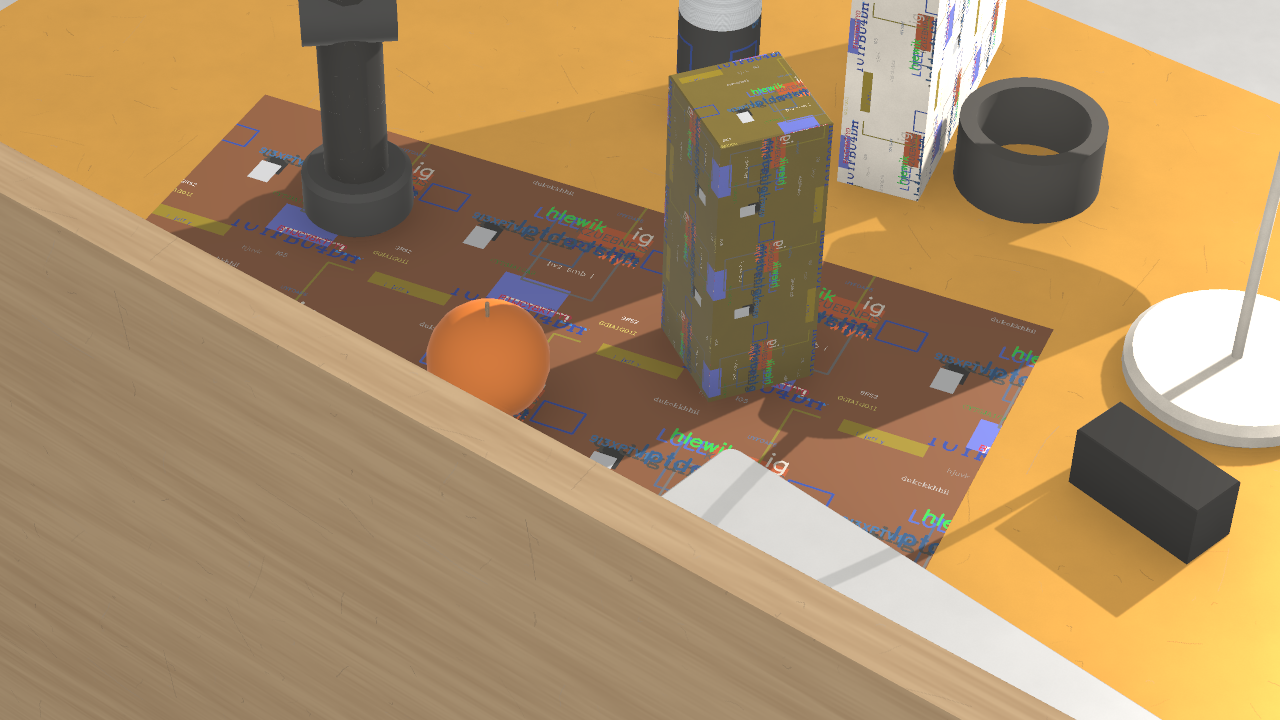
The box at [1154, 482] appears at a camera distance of 5.3 feet.
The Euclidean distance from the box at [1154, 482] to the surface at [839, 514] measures 0.6 feet.
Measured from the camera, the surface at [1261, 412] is 5.6 feet away.
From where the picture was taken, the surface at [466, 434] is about 2.9 feet away.
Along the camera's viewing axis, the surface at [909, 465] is 5.5 feet out.
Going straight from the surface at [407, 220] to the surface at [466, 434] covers 3.2 feet.
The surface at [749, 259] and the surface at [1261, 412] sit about 1.1 feet from each other.
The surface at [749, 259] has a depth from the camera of 5.4 feet.
